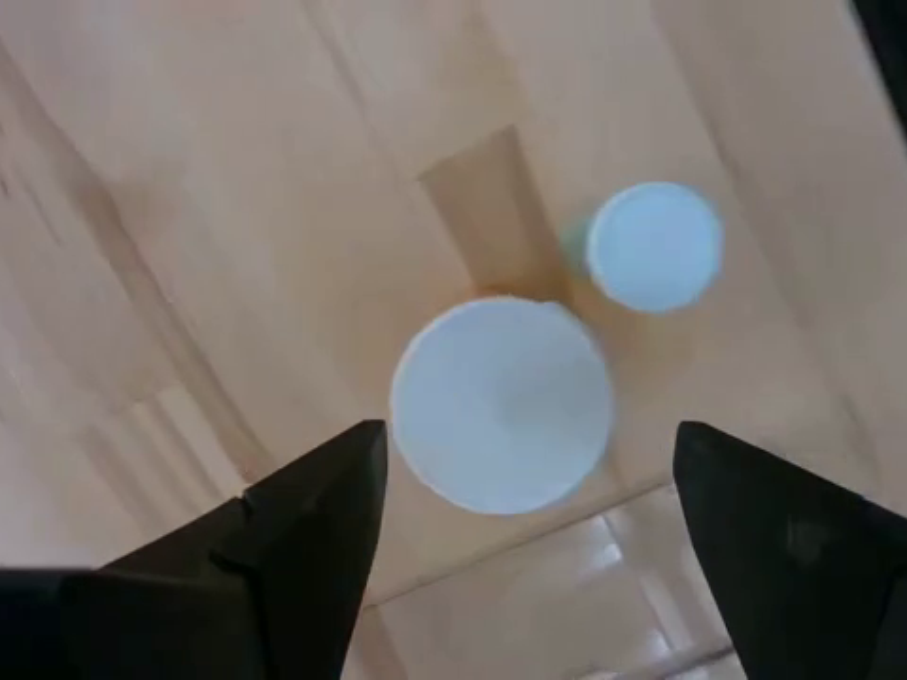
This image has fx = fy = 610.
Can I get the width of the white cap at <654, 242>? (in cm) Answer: 2.7
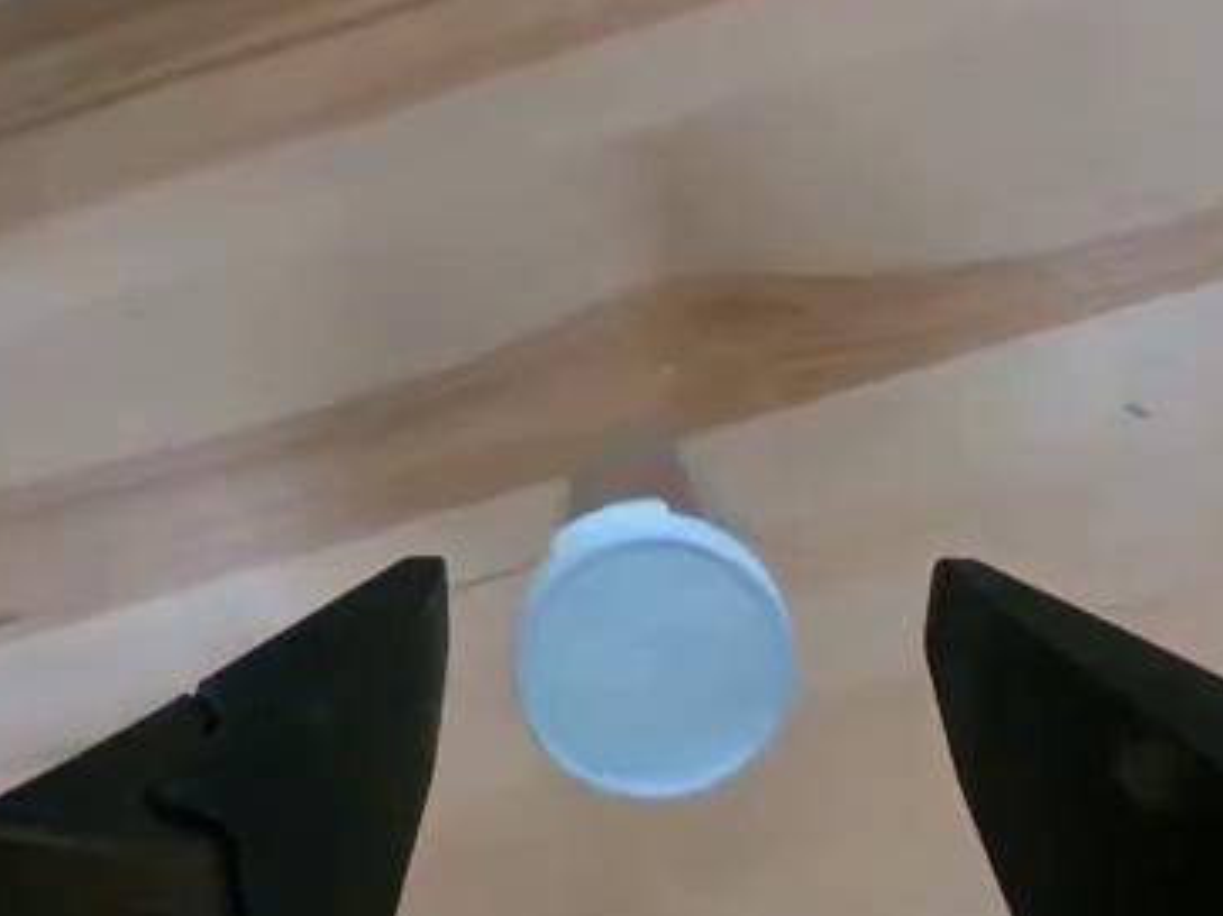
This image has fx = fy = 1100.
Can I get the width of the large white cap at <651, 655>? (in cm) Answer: 2.5
